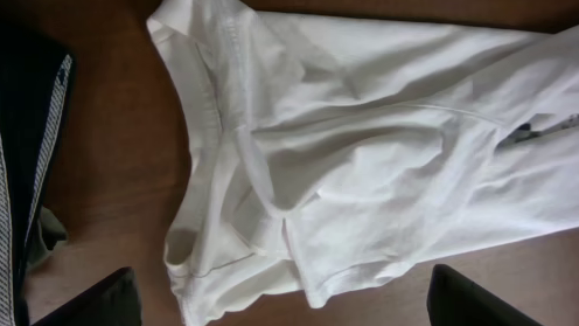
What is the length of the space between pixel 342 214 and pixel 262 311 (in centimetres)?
10.7

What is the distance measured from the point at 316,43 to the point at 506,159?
184mm

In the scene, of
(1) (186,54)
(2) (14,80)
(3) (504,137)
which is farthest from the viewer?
(3) (504,137)

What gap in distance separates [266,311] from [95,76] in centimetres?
21.8

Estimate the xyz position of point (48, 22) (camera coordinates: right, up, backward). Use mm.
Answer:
(-141, 82, -216)

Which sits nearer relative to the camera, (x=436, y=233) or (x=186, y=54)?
(x=186, y=54)

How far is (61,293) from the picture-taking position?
0.27 metres

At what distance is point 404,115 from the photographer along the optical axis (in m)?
0.27

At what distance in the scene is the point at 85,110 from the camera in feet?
0.77

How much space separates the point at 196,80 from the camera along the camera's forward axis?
0.24 metres

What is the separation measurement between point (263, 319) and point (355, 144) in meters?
0.17

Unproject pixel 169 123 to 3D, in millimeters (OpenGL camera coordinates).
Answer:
(-79, 26, -250)

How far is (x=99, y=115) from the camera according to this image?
0.24 m

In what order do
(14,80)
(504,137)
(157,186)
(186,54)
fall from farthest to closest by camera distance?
(504,137)
(157,186)
(186,54)
(14,80)

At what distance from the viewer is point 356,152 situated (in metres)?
0.26

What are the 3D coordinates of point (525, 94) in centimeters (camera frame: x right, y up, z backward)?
(17.8, 5.2, -28.3)

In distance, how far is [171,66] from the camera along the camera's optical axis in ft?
0.77

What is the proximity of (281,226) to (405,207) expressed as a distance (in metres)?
0.10

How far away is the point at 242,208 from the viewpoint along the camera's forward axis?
0.878 feet

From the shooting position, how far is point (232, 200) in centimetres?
26.7

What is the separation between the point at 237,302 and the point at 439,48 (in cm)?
24.1

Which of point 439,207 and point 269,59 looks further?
point 439,207
